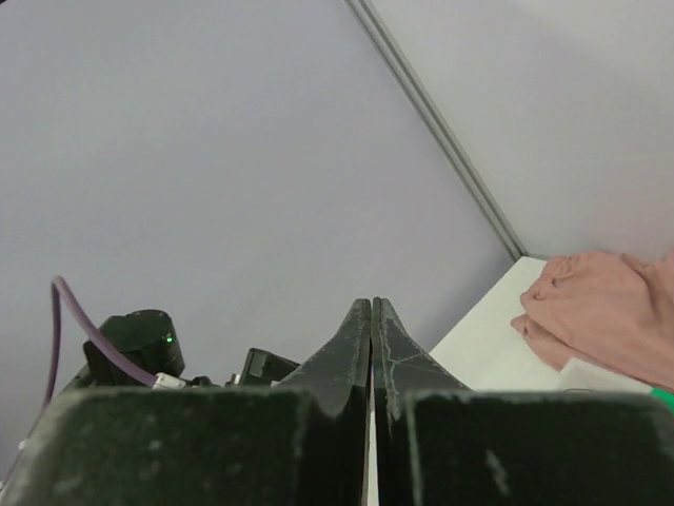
Could you figure out which of the spot at <541, 315> and the spot at <621, 401> is farther away?
It's the spot at <541, 315>.
Estimate the distance between the camera and the spot at <212, 138>. Round it.
Approximately 82 centimetres.
What's the z-distance of the spot at <524, 378> from the camera? Round it.
Around 75 centimetres.
What's the camera depth reading for the spot at <303, 82>? Round it.
Its depth is about 85 centimetres.
the spot at <422, 46> further than 30 centimetres from cam
Yep.
